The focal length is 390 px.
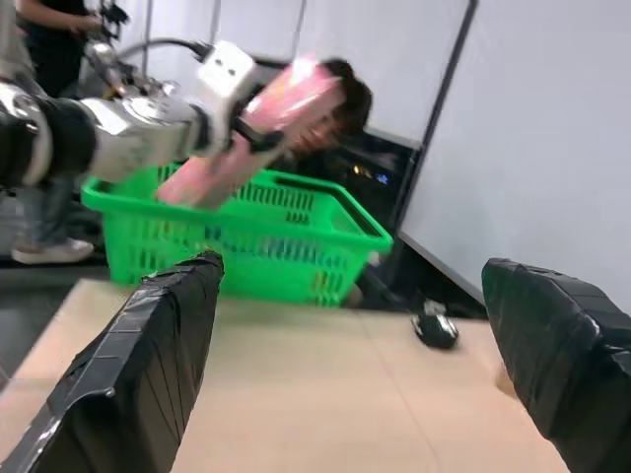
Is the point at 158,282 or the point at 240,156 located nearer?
the point at 158,282

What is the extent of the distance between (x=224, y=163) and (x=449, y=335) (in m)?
0.386

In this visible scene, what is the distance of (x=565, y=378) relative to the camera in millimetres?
68

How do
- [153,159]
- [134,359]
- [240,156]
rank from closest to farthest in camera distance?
[134,359], [153,159], [240,156]

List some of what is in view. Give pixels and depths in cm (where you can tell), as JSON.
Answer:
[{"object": "pink carton", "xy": [281, 103], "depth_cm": 48.8}, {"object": "green basket", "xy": [246, 266]}]

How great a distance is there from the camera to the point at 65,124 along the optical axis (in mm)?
278

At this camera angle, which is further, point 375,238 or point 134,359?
point 375,238

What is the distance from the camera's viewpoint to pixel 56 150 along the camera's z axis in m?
0.275

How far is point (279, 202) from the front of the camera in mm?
781

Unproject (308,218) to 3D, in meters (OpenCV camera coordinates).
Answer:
(-0.008, -0.040, 0.797)

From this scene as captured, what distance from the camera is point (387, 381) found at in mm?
465

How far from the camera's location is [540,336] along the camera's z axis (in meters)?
0.076

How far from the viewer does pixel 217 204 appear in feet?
1.791

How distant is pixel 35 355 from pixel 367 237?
1.340 feet

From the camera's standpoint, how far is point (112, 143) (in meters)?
0.307

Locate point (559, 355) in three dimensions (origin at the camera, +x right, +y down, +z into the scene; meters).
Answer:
(0.044, 0.021, 0.070)

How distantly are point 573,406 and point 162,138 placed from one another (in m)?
0.349

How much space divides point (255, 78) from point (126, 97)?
5.50 inches
